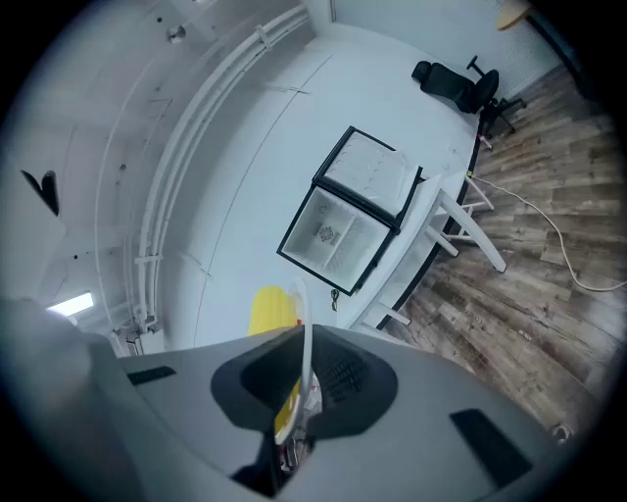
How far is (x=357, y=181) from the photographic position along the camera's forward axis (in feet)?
2.06

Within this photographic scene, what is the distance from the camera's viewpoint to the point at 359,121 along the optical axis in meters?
1.16

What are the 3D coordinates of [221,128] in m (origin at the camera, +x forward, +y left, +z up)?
(1.366, 1.069, 1.512)

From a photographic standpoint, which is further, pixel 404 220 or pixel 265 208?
pixel 265 208

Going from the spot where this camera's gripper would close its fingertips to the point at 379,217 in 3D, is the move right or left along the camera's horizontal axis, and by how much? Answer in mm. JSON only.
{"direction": "right", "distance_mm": 331}

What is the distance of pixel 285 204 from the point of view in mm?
1413

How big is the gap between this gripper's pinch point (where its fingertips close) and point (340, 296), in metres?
0.95

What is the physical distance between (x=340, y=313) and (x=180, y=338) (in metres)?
3.15

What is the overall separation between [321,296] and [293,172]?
1.27 metres

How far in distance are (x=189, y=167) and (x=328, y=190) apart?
202.2cm

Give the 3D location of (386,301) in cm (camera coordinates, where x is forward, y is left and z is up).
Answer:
(132.5, -77.1, -49.8)

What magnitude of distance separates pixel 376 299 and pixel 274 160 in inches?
59.77

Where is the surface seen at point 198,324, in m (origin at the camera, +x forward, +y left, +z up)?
(1.861, 1.714, -1.138)

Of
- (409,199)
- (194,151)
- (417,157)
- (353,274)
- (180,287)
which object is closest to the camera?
(409,199)

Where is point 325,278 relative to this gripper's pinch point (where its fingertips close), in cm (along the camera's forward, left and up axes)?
(63.6, -9.5, -8.9)

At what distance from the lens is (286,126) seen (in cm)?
128.6

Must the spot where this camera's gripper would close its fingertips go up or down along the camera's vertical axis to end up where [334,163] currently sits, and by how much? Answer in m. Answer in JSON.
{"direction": "up", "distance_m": 0.471}

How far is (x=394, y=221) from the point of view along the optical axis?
0.61m

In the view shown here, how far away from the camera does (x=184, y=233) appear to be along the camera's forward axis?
1.65 metres

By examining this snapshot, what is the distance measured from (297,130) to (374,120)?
2.628 feet

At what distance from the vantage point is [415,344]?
88.3cm

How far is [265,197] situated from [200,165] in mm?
1076

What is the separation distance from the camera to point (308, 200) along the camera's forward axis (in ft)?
2.29

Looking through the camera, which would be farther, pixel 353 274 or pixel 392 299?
pixel 392 299

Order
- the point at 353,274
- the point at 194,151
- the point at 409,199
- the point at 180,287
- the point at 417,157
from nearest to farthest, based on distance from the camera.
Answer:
the point at 409,199
the point at 353,274
the point at 417,157
the point at 194,151
the point at 180,287

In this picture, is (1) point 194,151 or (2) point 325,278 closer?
(2) point 325,278

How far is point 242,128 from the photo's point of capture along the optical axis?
134.7 cm
